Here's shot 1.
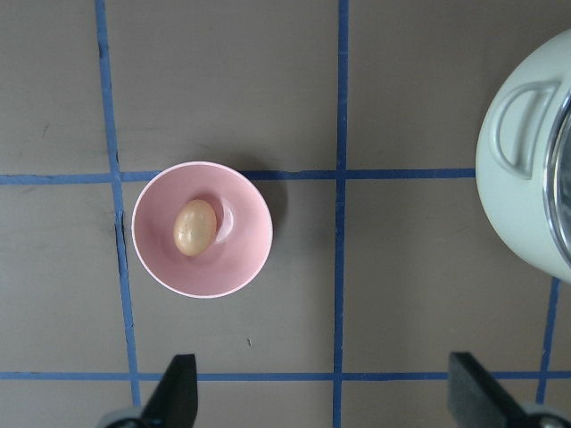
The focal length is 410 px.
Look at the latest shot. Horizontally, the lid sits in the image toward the right.
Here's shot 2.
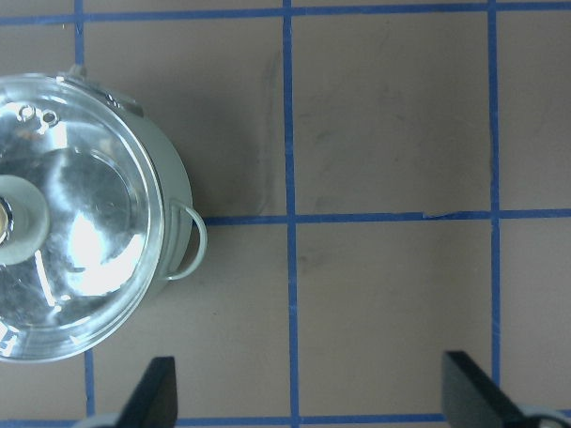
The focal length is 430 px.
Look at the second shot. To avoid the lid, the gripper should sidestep right.
